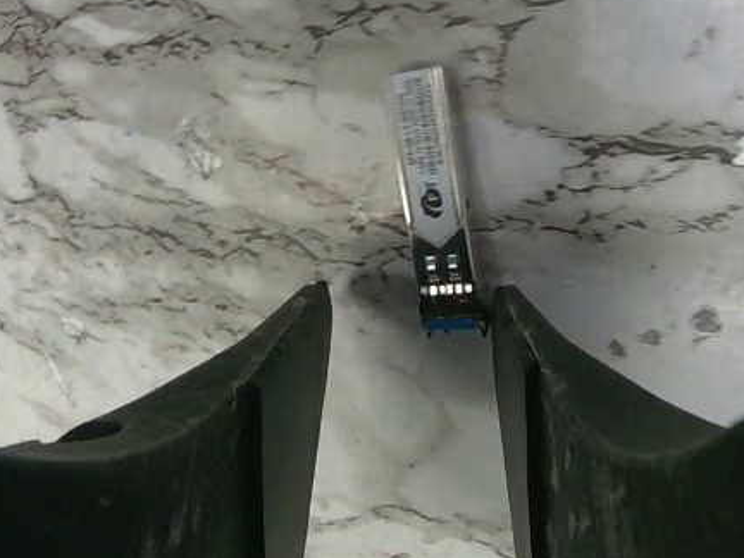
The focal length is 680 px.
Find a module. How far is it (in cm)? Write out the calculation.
Pixel: (452, 307)
Opposite edges: (412, 69), (456, 329)
Span in pixels = √((456 - 412)² + (329 - 69)²) = 264 px
True span ≈ 5.8 cm
Distance = focal length · true span / span in pixels = 680 · 5.8 / 264 = 14.9 cm
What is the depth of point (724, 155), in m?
0.133
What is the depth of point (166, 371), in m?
0.183
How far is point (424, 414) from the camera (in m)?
0.166
